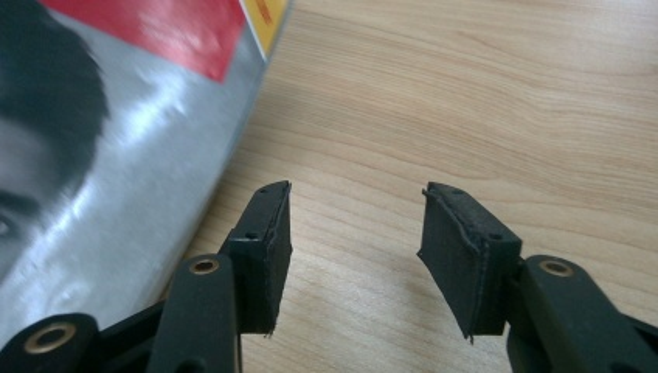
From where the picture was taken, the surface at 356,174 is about 5.9in away.
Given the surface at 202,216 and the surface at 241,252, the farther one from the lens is the surface at 202,216.
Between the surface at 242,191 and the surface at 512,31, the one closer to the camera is the surface at 242,191.
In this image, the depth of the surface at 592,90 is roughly 6.4in.
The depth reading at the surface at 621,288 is 4.5in.
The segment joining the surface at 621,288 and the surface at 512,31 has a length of 5.6in.
